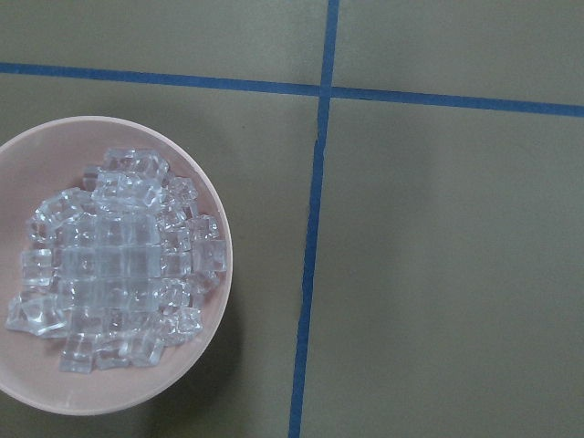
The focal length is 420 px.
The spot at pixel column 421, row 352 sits 15 in from the camera.
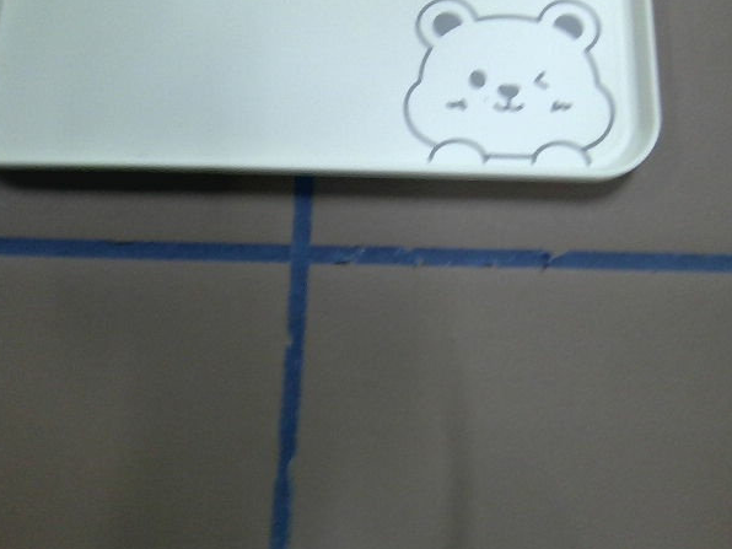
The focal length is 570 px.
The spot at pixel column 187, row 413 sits 11 in from the camera.
